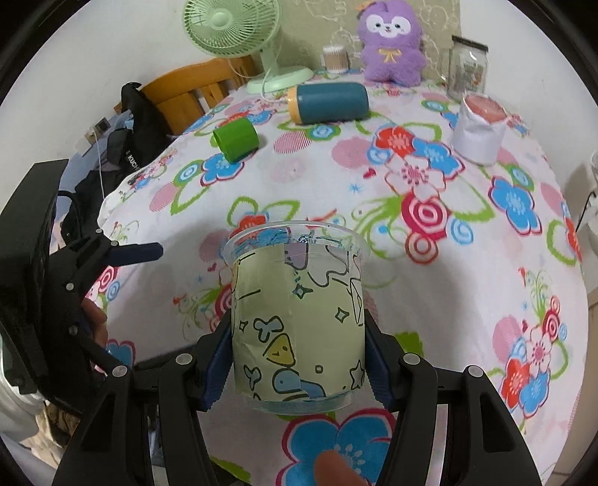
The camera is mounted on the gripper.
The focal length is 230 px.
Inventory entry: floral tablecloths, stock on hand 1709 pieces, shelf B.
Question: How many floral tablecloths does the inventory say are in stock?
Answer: The inventory lists 1709 pieces in stock.

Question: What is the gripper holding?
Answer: A clear cup with a cartoon-patterned wrap

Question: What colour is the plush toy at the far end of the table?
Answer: Purple

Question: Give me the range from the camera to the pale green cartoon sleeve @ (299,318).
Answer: 78 mm

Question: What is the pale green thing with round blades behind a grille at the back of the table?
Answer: It is an electric fan.

